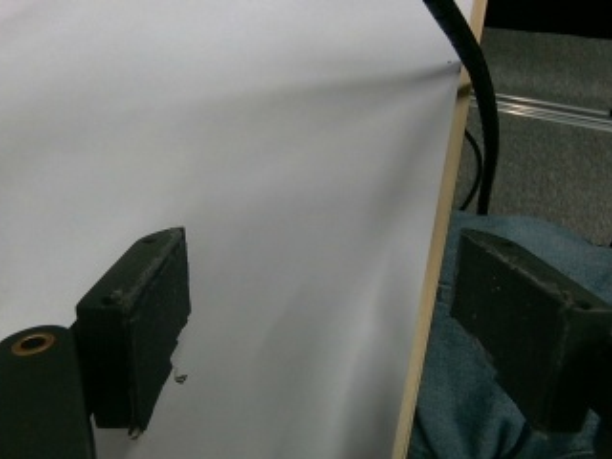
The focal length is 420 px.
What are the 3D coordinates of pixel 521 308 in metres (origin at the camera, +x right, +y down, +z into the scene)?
(0.041, 0.015, 0.080)

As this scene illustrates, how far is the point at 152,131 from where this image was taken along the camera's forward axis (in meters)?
0.197

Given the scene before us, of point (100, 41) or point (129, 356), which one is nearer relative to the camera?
point (129, 356)

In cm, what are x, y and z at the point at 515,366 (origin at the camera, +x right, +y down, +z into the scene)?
(4.0, 2.6, 8.1)

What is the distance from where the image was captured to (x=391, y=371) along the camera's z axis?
0.410ft

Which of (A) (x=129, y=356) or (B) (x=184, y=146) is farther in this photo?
(B) (x=184, y=146)

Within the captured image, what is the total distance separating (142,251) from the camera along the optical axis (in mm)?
85

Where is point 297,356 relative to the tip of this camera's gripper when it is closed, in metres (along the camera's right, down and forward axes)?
(-0.007, 0.033, 0.015)

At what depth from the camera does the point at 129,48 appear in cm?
24.4

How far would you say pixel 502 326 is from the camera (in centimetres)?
8.6

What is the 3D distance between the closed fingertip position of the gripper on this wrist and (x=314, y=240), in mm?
43

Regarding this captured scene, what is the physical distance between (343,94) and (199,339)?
0.142m

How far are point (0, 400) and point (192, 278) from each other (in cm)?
9.2

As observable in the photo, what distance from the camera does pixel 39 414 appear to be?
51 mm

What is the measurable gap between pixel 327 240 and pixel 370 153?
0.169ft

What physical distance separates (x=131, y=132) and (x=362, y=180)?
0.113 meters

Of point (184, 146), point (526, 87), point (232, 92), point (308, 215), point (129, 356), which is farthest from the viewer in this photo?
point (526, 87)

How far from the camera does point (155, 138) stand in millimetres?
193

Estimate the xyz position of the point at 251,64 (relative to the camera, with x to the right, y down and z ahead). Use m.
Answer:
(-0.031, -0.093, 0.231)

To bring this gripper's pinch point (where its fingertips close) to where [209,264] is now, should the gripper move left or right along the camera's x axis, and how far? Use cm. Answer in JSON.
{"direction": "left", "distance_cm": 3.9}

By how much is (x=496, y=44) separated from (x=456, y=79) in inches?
54.21

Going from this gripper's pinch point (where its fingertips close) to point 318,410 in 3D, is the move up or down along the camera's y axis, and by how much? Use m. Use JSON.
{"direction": "down", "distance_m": 0.045}

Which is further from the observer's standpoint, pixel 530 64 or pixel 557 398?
pixel 530 64

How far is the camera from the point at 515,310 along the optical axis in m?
0.082

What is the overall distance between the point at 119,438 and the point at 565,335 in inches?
3.78

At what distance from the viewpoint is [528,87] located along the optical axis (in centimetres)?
123.1

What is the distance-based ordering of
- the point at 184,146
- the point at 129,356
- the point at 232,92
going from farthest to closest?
1. the point at 232,92
2. the point at 184,146
3. the point at 129,356
